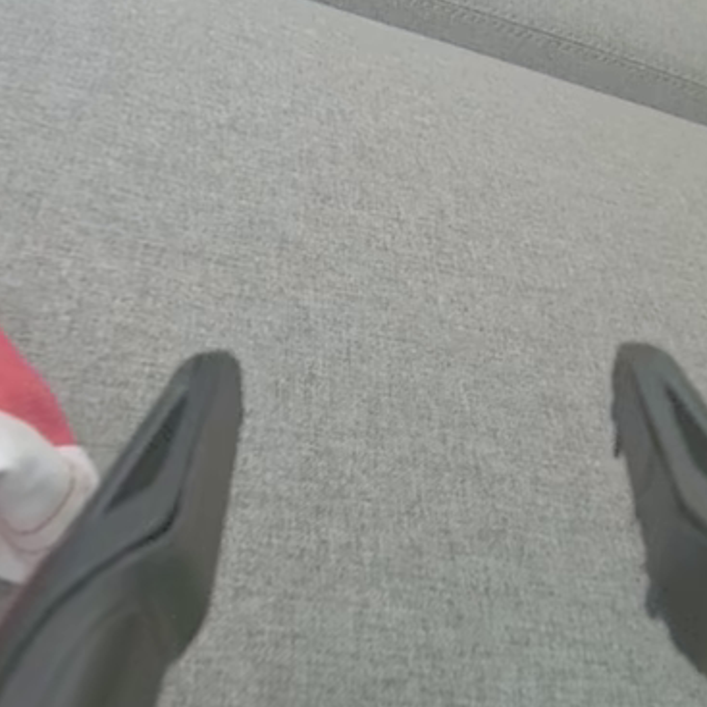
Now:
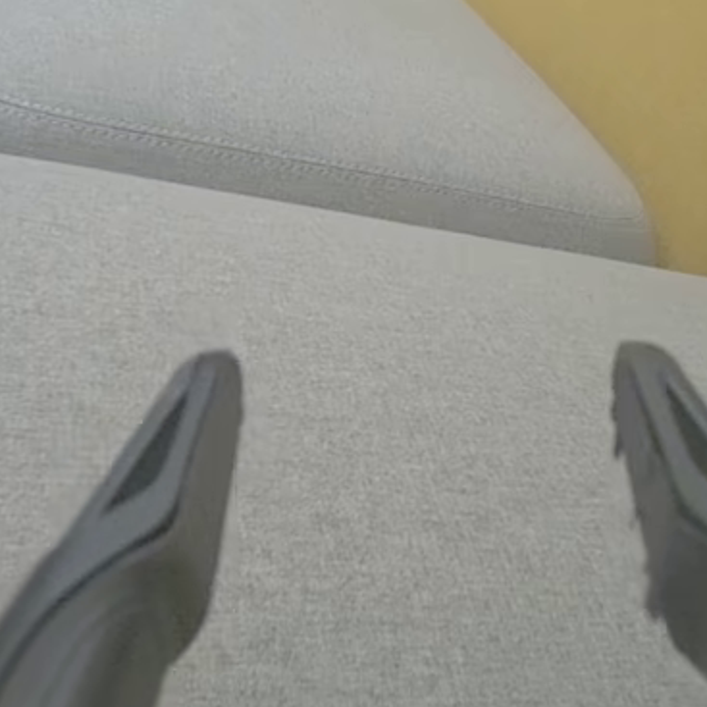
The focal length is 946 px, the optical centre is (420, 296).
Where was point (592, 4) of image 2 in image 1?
out of view
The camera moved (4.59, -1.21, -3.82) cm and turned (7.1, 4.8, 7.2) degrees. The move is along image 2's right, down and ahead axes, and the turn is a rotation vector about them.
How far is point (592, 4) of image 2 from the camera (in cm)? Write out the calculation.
Match in image 1: out of view, so can't triangulate
Estimated depth ≈ 98.5 cm
